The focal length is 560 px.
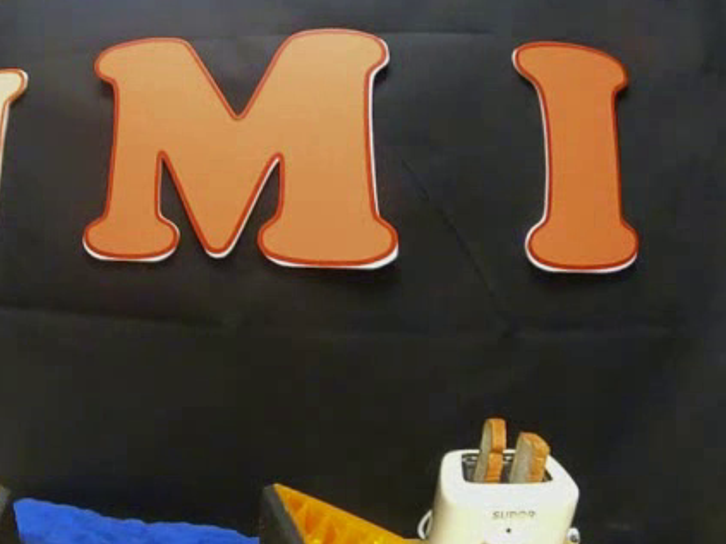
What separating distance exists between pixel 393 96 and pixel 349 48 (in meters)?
0.091

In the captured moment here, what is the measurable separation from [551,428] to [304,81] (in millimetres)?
563

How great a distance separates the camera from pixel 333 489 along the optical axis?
65.1 centimetres

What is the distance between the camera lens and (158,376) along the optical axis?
2.092 ft

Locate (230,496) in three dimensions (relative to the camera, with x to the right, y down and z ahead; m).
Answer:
(-0.145, 0.328, 0.642)

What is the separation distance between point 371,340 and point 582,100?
42.2 centimetres

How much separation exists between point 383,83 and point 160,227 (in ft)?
1.132

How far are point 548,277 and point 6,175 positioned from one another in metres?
0.737

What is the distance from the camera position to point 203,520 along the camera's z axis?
0.639m

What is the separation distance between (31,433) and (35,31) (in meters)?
0.709

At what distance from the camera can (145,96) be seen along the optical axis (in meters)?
0.652

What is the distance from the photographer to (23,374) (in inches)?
24.31

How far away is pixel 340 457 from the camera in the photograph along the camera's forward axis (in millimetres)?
647

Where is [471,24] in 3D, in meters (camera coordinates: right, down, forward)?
(0.171, -0.345, 0.645)

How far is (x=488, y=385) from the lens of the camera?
0.639 meters

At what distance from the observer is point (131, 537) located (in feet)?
1.806

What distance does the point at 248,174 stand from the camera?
64.1 centimetres

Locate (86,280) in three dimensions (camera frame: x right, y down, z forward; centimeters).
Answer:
(-35.1, 1.4, 63.9)
